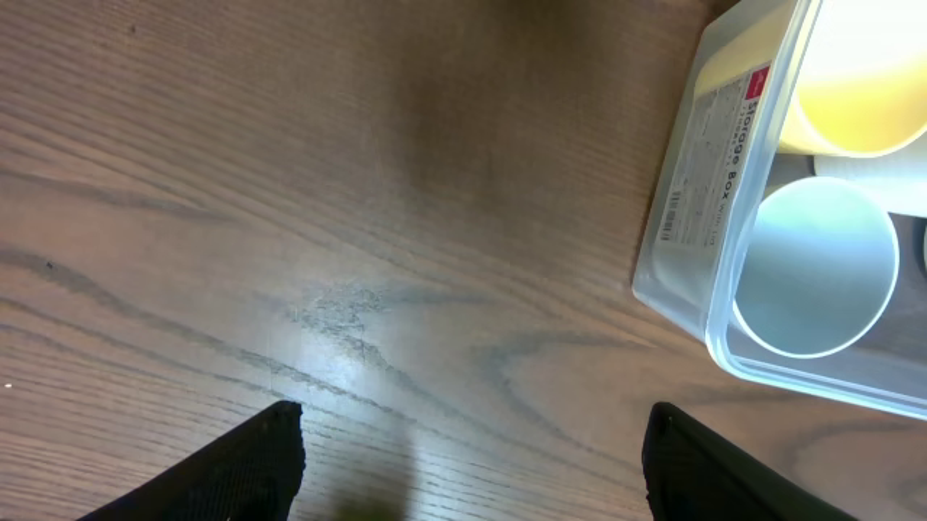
The printed label @ (713, 151), left of the hand or right of it? -> right
Depth estimate for the printed label @ (713, 151), please. In inches, please. -> 8.2 inches
Going by the picture from the wrist, should the gripper shift up or shift down to point at the printed label @ (713, 151)? -> up
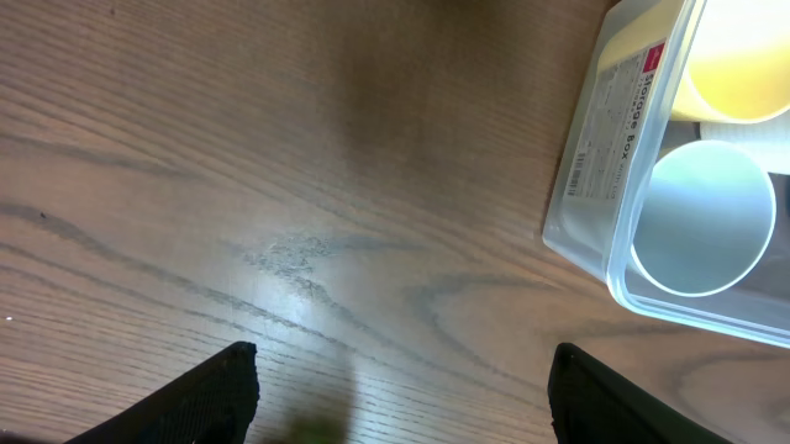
The container @ (621, 131), left of the hand or right of it? -> right
Depth estimate for the printed label @ (623, 85), please. In inches, please. -> 7.9 inches
Going by the picture from the wrist, should the gripper shift up or shift down to point at the printed label @ (623, 85)? -> up
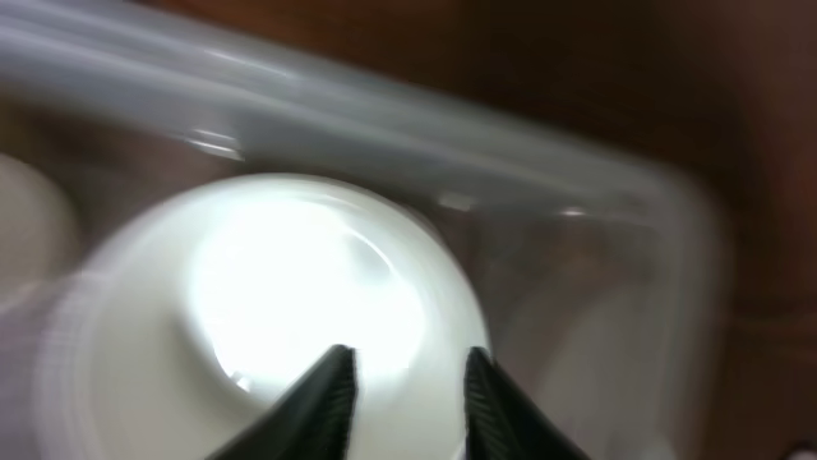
The container @ (171, 104), left of the hand or right of it? -> left
Depth estimate for the container @ (171, 104), please. In inches, please. -> 6.0 inches
Going by the picture from the wrist, should the gripper shift up or shift down to point at the container @ (171, 104)? -> up
